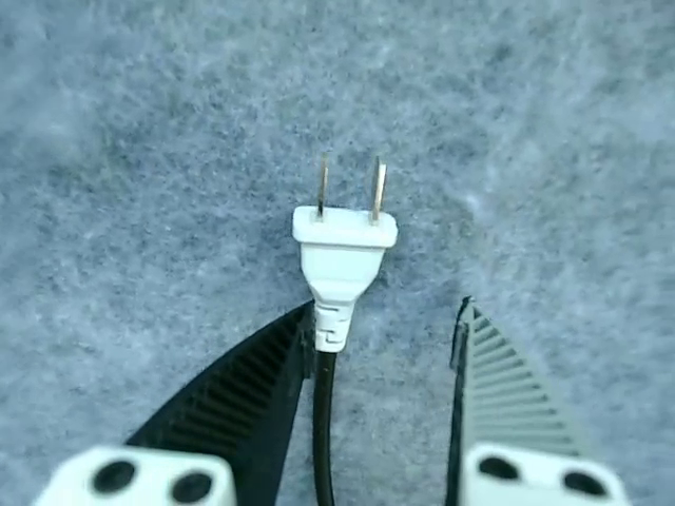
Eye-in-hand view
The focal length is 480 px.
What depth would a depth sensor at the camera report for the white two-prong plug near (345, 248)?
11.0 centimetres.

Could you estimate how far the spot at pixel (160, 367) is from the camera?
13.8 centimetres.

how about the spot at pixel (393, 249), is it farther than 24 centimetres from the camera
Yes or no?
No.

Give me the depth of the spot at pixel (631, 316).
12.6 centimetres.

